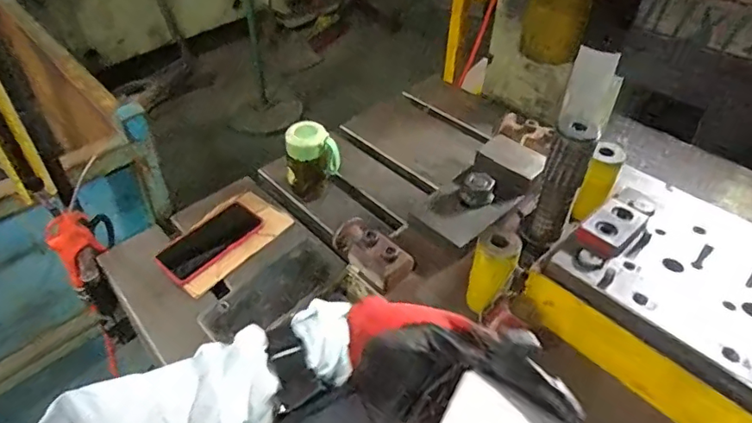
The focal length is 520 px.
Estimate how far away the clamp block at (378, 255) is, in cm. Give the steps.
Edges: (343, 222), (402, 280)
Actual size across the view ~ 9.5 cm
Size in the image = sqrt((402 - 343)**2 + (280 - 222)**2) = 83 px
Depth = focal length * actual size / size in the image = 520 * 9.5 / 83 = 59.5 cm
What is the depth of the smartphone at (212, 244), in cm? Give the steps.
Edges: (167, 269), (249, 209)
Actual size across the view ~ 15.8 cm
Size in the image = sqrt((249 - 167)**2 + (269 - 209)**2) = 102 px
Depth = focal length * actual size / size in the image = 520 * 15.8 / 102 = 80.5 cm
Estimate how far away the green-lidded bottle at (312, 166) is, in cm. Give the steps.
Edges: (310, 120), (310, 202)
Actual size across the view ~ 13.5 cm
Size in the image = 202 - 120 = 82 px
Depth = focal length * actual size / size in the image = 520 * 13.5 / 82 = 85.6 cm
